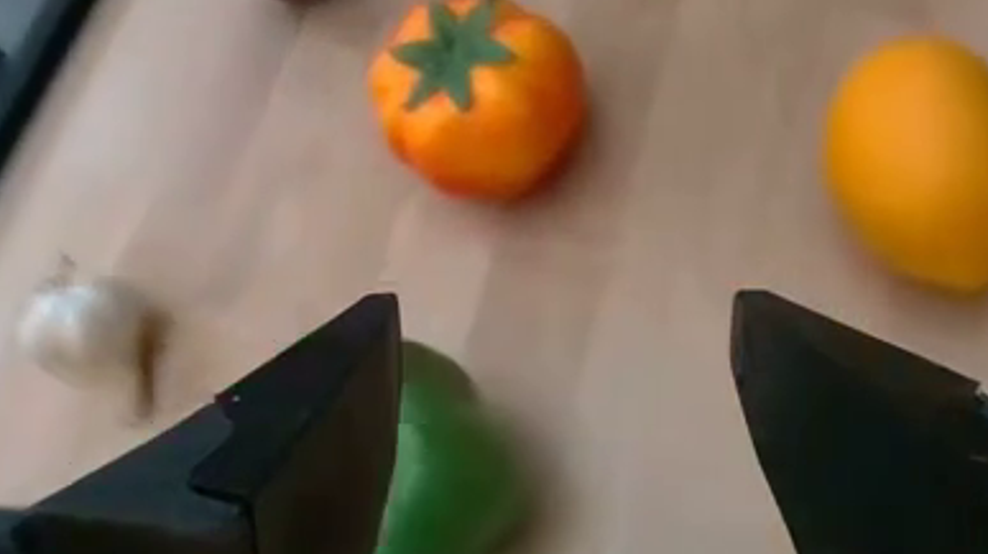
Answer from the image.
Prompt: How close are the fingertips to the dark green pepper at (442, 481), distance-wise? Tell me briefly.
Response: About 12.4 cm.

